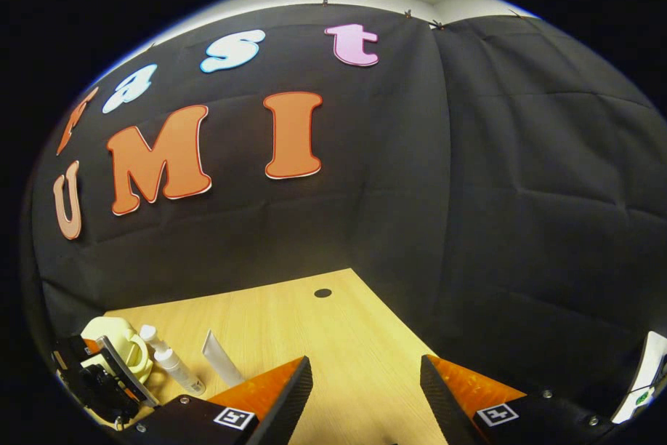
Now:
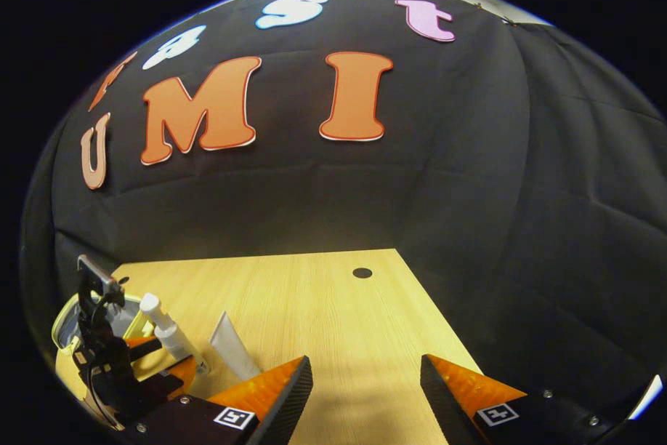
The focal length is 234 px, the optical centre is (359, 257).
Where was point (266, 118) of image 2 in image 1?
[218, 164]
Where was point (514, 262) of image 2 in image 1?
[460, 261]
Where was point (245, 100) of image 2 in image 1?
[198, 150]
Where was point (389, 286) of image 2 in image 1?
[349, 301]
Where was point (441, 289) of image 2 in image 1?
[400, 296]
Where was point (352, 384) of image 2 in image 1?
[329, 383]
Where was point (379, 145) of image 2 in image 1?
[319, 177]
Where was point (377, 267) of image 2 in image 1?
[335, 286]
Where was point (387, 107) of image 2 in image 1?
[321, 142]
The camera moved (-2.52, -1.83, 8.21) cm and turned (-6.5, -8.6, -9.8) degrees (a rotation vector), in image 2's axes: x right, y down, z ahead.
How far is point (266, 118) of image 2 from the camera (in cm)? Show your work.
Match in image 1: (218, 164)
Lens distortion: too large to triangulate
Depth by eye ≈ 44.8 cm
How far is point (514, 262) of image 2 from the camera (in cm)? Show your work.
Match in image 1: (460, 261)
Lens distortion: too large to triangulate
Depth by eye ≈ 62.4 cm
